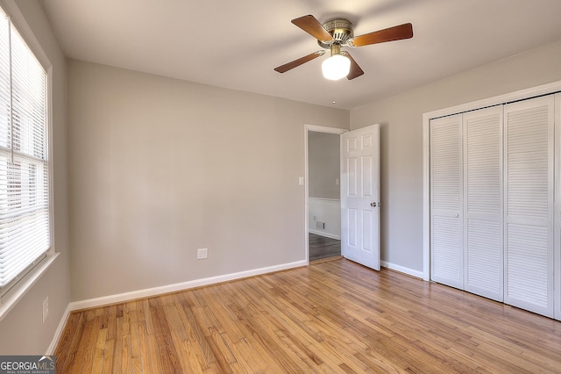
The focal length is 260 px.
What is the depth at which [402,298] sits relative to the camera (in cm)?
285

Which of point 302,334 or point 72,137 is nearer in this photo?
point 302,334

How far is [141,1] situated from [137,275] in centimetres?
253

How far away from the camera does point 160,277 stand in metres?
2.97

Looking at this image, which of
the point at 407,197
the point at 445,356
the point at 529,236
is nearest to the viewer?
the point at 445,356

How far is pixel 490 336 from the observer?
2.12 m

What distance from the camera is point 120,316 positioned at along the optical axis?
247cm

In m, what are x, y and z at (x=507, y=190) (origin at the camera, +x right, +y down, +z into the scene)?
(2.28, 0.03, 2.65)

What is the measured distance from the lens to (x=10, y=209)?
1.37 meters

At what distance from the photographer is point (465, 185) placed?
2.98 meters

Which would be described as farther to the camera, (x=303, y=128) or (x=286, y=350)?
(x=303, y=128)

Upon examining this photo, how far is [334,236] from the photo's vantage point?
584cm

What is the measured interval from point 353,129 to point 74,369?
4.29 meters

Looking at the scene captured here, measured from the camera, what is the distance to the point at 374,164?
3.73m

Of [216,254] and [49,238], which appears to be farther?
[216,254]

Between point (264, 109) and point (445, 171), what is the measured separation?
2.43 metres

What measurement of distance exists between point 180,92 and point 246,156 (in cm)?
109

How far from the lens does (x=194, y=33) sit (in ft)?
7.11

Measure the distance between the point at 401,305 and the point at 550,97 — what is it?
236 centimetres

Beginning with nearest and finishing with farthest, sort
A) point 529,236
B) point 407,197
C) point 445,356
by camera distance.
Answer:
point 445,356
point 529,236
point 407,197

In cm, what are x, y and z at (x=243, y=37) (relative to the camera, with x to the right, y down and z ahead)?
(-31, -126, 222)

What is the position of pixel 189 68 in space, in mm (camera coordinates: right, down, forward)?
(-967, -1257, 2807)

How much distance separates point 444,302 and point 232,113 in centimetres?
324
